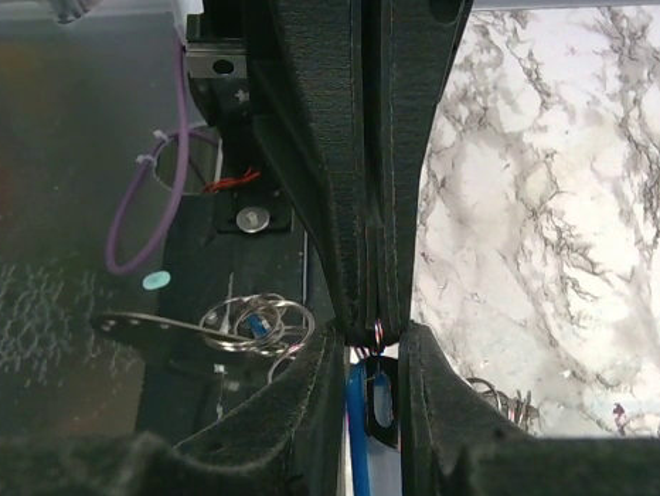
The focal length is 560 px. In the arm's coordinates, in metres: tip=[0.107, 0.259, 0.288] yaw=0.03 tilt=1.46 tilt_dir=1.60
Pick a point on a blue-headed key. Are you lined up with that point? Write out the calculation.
Blue-headed key: pixel (374, 474)
Where the gripper would land if it went straight down: (380, 337)
Error right in the picture ~ -0.001 m
Error up in the picture ~ -0.035 m
Picture right, in the arm's axes = (cos(yaw), sin(yaw)) = (cos(0.03), sin(0.03)) = (1.000, 0.030)
Picture up, in the arm's axes = (-sin(yaw), cos(yaw)) = (-0.030, 1.000)
Move = error right * picture right + error up * picture up = -0.001 * (1.000, 0.030) + (-0.035) * (-0.030, 1.000) = (0.000, -0.035) m
Target = tip + move = (0.107, 0.259) + (0.000, -0.035) = (0.107, 0.224) m
Distance to move = sqrt(0.000**2 + (-0.035)**2) = 0.035 m
Lined up (within 0.02 m)? 0.035 >= 0.02, so no
